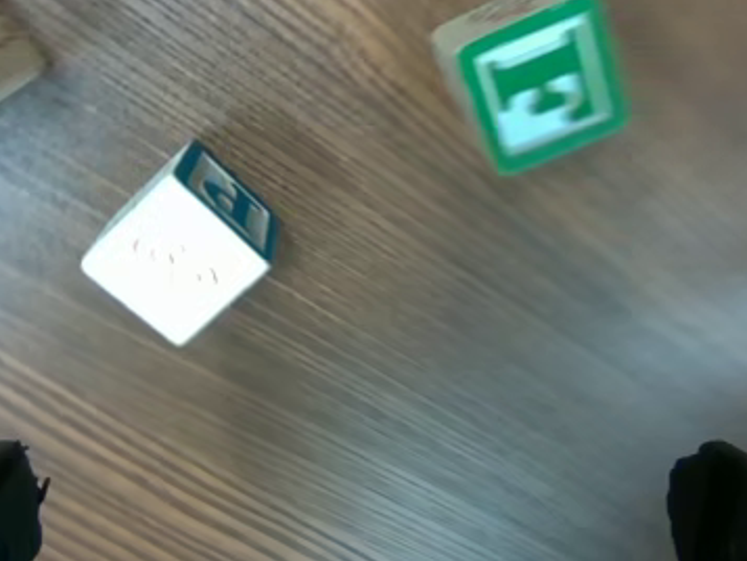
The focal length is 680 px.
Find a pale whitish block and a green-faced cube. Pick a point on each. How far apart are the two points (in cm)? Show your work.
Pale whitish block: pixel (180, 254), depth ≈ 14.8 cm
Green-faced cube: pixel (524, 53), depth ≈ 13.4 cm
Gap across the image ≈ 8.2 cm
Depth gap = 14.8 − 13.4 = 1.4 cm
Total distance = √(gap across the image² + depth gap²) = √(8.2² + 1.4²) = 8.3 cm
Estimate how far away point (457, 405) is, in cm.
20.7
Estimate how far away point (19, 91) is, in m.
0.161
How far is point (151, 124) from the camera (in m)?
0.166
